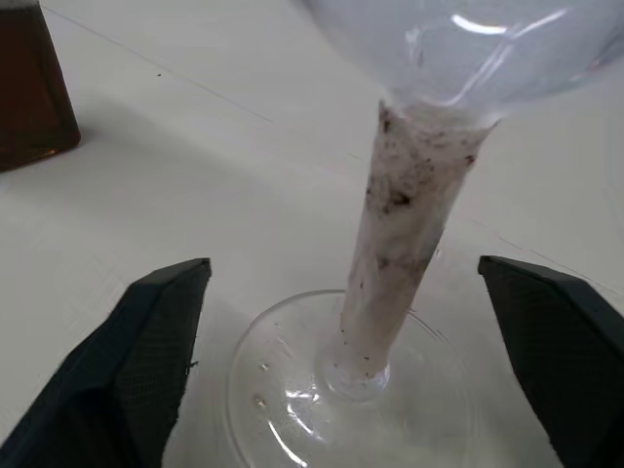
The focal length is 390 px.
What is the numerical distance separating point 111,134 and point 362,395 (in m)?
0.18

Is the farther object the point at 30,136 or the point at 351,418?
the point at 30,136

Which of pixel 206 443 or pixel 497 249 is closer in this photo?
pixel 206 443

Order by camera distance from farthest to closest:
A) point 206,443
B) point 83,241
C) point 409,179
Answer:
point 83,241
point 206,443
point 409,179

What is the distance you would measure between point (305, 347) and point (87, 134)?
0.17 m

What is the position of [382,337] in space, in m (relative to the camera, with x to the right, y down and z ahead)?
(0.019, 0.026, 0.097)

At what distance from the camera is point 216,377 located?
4.18 inches

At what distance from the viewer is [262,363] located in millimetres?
110

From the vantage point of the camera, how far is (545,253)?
0.15m

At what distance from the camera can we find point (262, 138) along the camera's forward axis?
209 mm

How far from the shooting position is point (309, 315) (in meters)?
0.12

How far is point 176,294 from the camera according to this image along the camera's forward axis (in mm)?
78

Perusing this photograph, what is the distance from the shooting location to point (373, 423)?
3.91 inches

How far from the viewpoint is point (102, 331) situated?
6.2cm

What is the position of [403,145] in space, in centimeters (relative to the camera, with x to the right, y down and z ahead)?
(1.5, -1.4, 6.0)

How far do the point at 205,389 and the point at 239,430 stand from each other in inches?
0.58

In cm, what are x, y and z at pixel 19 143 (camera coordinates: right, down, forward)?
(-12.6, -4.0, 16.9)

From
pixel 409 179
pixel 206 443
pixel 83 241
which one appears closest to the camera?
pixel 409 179

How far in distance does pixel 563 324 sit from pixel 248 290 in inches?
3.49

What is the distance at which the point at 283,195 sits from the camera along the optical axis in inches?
6.67

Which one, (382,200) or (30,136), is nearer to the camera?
(382,200)

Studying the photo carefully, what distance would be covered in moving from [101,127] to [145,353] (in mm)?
184
